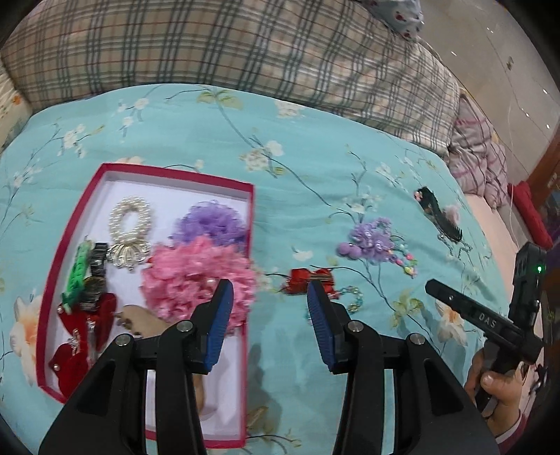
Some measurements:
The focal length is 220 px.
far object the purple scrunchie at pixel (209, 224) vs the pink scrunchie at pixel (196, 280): The purple scrunchie.
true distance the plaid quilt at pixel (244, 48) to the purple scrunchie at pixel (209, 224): 32 cm.
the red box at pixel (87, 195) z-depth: 19 cm.
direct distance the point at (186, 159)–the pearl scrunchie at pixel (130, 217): 11 cm.
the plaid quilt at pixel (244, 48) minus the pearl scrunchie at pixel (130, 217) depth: 6 cm.
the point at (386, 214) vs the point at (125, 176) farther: The point at (386, 214).
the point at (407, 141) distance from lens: 52 cm.
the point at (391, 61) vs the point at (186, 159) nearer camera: The point at (186, 159).
